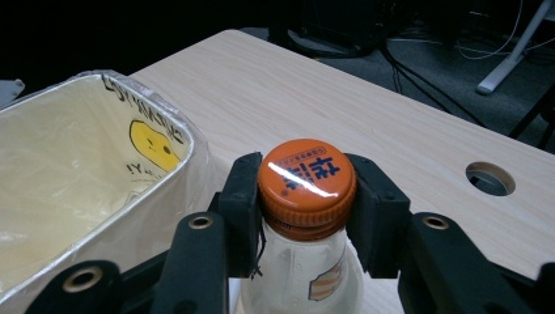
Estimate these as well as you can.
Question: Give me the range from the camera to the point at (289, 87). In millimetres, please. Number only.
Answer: 462

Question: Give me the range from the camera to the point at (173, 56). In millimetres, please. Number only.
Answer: 550

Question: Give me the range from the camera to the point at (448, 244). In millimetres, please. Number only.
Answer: 61

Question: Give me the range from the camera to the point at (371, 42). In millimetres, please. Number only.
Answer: 1645

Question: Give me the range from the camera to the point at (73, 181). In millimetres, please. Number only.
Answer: 272

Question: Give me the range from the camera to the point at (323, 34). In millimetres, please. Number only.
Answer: 1762

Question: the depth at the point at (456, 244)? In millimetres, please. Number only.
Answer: 61

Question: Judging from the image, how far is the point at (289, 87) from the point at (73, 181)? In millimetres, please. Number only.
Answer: 319

